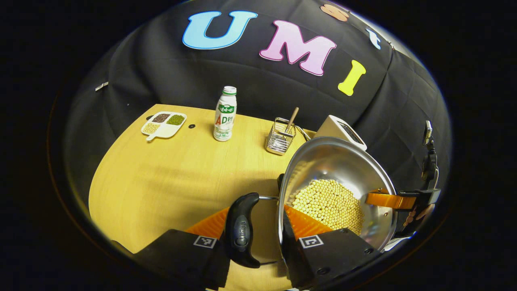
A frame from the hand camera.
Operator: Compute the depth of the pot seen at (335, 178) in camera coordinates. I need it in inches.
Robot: 9.0 in.
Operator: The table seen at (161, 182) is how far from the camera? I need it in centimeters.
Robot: 25.1 cm.
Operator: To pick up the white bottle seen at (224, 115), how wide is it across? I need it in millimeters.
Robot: 60 mm.
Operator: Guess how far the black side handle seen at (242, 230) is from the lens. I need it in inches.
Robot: 3.1 in.
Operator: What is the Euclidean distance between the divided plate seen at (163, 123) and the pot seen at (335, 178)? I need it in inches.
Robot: 22.1 in.
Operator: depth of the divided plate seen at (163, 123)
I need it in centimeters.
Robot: 38.0 cm.
